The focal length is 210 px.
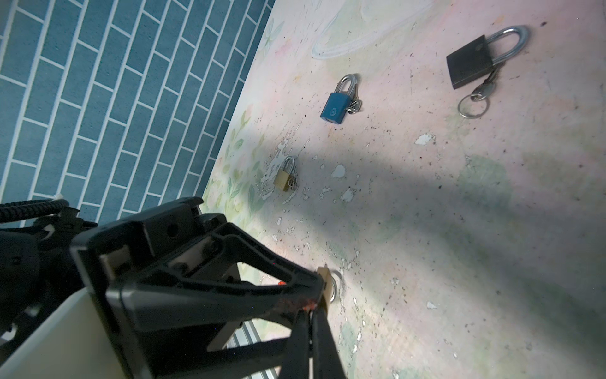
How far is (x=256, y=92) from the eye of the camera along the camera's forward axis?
1.761 feet

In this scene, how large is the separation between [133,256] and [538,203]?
24.0 centimetres

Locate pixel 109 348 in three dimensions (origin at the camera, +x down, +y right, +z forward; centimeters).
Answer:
(6.4, -9.1, 9.7)

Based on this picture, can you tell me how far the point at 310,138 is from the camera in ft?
1.09

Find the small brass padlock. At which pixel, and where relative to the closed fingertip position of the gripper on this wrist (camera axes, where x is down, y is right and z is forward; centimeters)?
(284, 179), offset (-7.9, -3.6, 24.4)

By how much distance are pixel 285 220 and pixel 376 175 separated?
15.6 centimetres

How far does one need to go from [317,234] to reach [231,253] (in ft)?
0.51

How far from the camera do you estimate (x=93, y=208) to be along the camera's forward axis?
22.37 inches

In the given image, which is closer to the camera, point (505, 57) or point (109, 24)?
point (505, 57)

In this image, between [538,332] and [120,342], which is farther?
[538,332]

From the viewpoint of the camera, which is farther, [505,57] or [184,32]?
[184,32]

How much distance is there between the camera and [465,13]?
0.20 metres

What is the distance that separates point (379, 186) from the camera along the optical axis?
22.6cm

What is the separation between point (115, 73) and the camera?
20.02 inches

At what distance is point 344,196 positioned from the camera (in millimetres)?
256

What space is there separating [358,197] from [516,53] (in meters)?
0.17

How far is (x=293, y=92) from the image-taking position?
402mm

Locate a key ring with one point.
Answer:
(472, 105)

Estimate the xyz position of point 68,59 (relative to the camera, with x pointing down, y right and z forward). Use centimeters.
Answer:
(-28.1, -51.9, 46.2)
